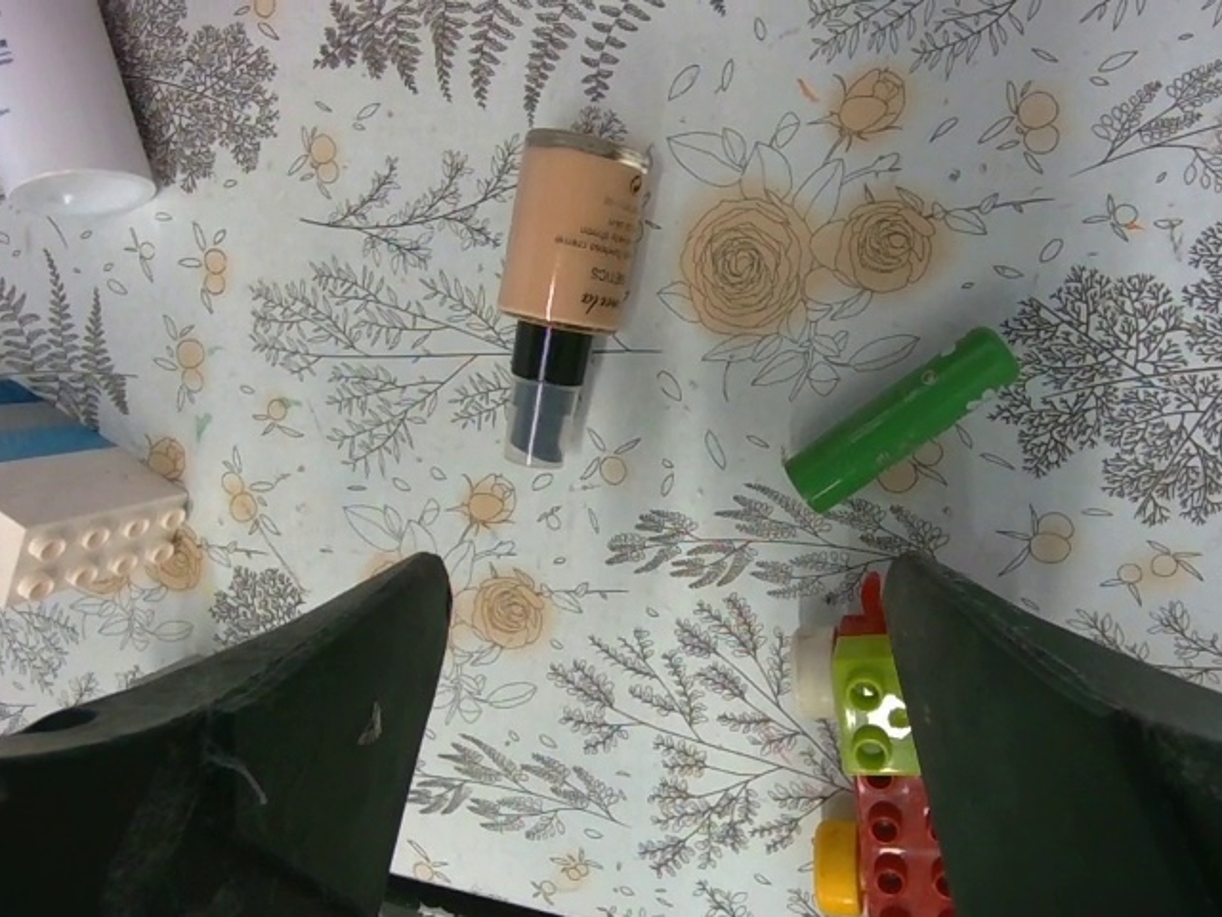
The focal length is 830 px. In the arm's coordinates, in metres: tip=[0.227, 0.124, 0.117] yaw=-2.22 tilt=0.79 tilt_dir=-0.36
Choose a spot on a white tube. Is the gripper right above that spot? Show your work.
White tube: pixel (29, 42)
Where the gripper would land: (771, 480)
Offset right in the picture ~ -0.235 m
Offset up in the picture ~ 0.141 m
Picture right, in the arm's axes = (cos(yaw), sin(yaw)) = (cos(-2.22), sin(-2.22)) = (-0.605, -0.797)
Picture up, in the arm's axes = (-sin(yaw), cos(yaw)) = (0.797, -0.605)
Move = offset right * picture right + offset up * picture up = -0.235 * (-0.605, -0.797) + 0.141 * (0.797, -0.605) = (0.255, 0.102) m
New position = tip + move = (0.227, 0.124) + (0.255, 0.102) = (0.482, 0.226) m
Length of the move = sqrt(0.255**2 + 0.102**2) = 0.275 m
Lined up (within 0.02 m)? 0.275 >= 0.02, so no
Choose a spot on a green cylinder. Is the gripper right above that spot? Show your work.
Green cylinder: pixel (928, 400)
Where the gripper would land: (771, 480)
Offset right in the picture ~ 0.045 m
Offset up in the picture ~ 0.027 m
Picture right, in the arm's axes = (cos(yaw), sin(yaw)) = (cos(-2.22), sin(-2.22)) = (-0.605, -0.797)
Picture up, in the arm's axes = (-sin(yaw), cos(yaw)) = (0.797, -0.605)
Move = offset right * picture right + offset up * picture up = 0.045 * (-0.605, -0.797) + 0.027 * (0.797, -0.605) = (-0.006, -0.052) m
New position = tip + move = (0.227, 0.124) + (-0.006, -0.052) = (0.221, 0.072) m
Length of the move = sqrt((-0.006)**2 + (-0.052)**2) = 0.052 m
Lined up (within 0.02 m)? 0.052 >= 0.02, so no
